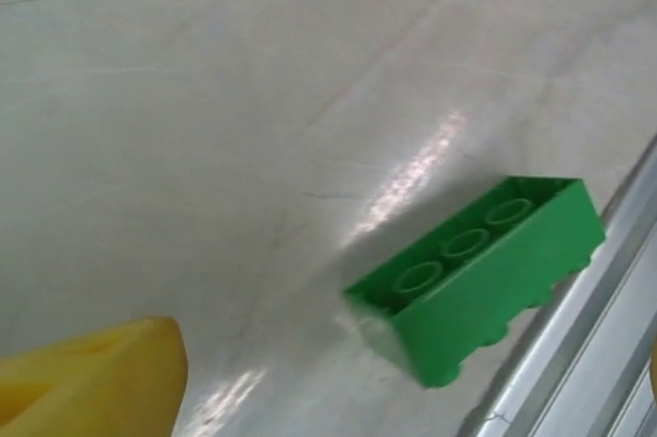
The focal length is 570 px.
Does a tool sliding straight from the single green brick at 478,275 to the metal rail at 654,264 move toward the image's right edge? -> yes
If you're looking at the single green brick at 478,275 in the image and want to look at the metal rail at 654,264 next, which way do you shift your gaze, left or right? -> right
